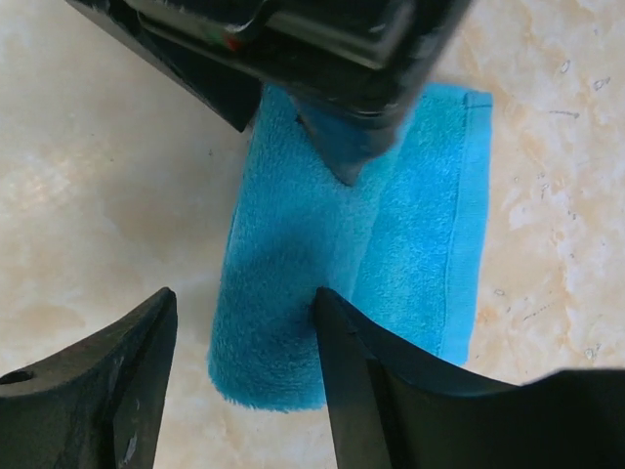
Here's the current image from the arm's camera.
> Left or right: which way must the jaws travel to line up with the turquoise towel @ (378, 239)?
Right.
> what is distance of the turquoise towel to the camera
Looks like 17.4 cm.
